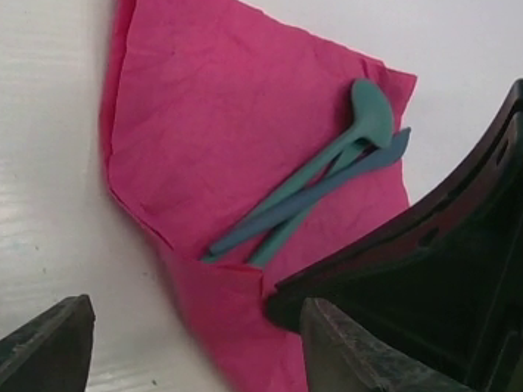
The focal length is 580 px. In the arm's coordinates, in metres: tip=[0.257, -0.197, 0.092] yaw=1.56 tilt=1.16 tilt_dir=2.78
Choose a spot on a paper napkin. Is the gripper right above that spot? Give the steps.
Paper napkin: pixel (215, 121)
Going straight down, the gripper lands at: (67, 316)
Offset right in the picture: about 0.067 m
Offset up in the picture: about 0.090 m
Picture right, in the arm's axes = (cos(yaw), sin(yaw)) = (cos(1.56), sin(1.56)) = (0.011, 1.000)
Picture up, in the arm's axes = (-sin(yaw), cos(yaw)) = (-1.000, 0.011)
Move = offset right * picture right + offset up * picture up = 0.067 * (0.011, 1.000) + 0.090 * (-1.000, 0.011) = (-0.089, 0.068) m
Goal = tip + move = (0.257, -0.197) + (-0.089, 0.068) = (0.168, -0.129) m
Length of the move = sqrt((-0.089)^2 + 0.068^2) = 0.112 m
Lined up (within 0.02 m)? 0.112 >= 0.02, so no
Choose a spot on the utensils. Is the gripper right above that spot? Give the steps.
Utensils: pixel (311, 186)
Going straight down, the gripper lands at: (67, 316)
Offset right in the picture: about 0.130 m
Offset up in the picture: about 0.068 m
Picture right, in the arm's axes = (cos(yaw), sin(yaw)) = (cos(1.56), sin(1.56)) = (0.011, 1.000)
Picture up, in the arm's axes = (-sin(yaw), cos(yaw)) = (-1.000, 0.011)
Move = offset right * picture right + offset up * picture up = 0.130 * (0.011, 1.000) + 0.068 * (-1.000, 0.011) = (-0.067, 0.131) m
Goal = tip + move = (0.257, -0.197) + (-0.067, 0.131) = (0.190, -0.066) m
Length of the move = sqrt((-0.067)^2 + 0.131^2) = 0.147 m
Lined up (within 0.02 m)? 0.147 >= 0.02, so no
